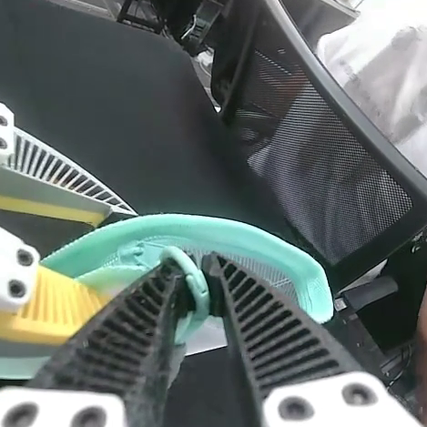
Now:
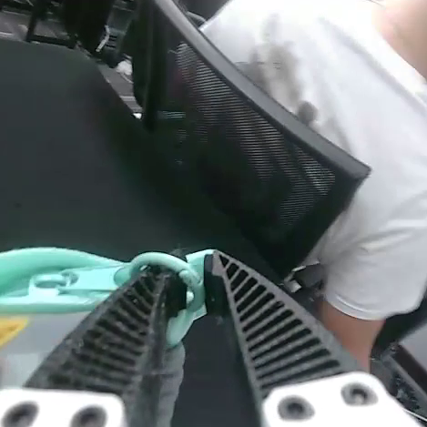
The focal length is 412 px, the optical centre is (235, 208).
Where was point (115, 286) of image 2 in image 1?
hidden
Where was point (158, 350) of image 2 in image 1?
on the gripper
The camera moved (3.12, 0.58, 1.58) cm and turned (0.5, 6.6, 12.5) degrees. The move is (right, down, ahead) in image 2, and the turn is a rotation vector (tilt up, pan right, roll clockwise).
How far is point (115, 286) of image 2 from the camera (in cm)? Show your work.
Same point in image 1: hidden, so can't triangulate
Depth by eye ≈ 13.7 cm
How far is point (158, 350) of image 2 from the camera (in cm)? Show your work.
Same point in image 1: it moves with the camera, so can't triangulate
Depth by eye ≈ 9.7 cm
